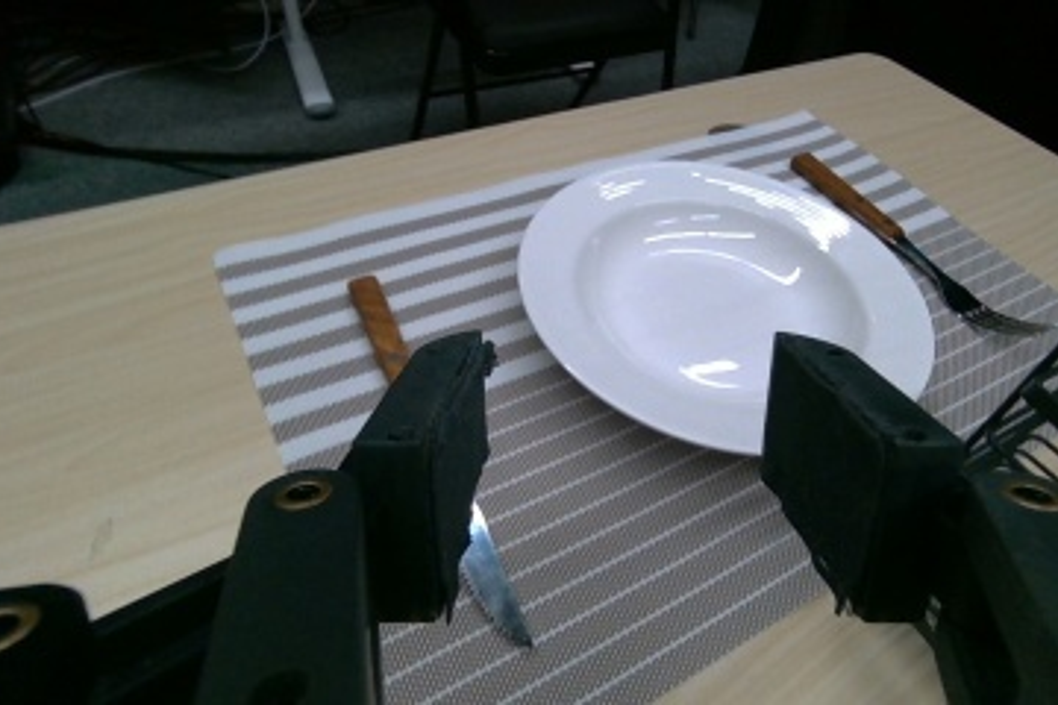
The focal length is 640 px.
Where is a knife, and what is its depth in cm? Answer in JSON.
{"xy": [483, 571], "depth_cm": 24.8}
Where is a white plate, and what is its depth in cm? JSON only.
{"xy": [686, 257], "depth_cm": 37.4}
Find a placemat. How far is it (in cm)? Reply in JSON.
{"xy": [656, 556], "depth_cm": 26.2}
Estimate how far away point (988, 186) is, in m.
0.477
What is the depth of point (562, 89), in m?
1.717
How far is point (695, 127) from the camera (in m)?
0.494
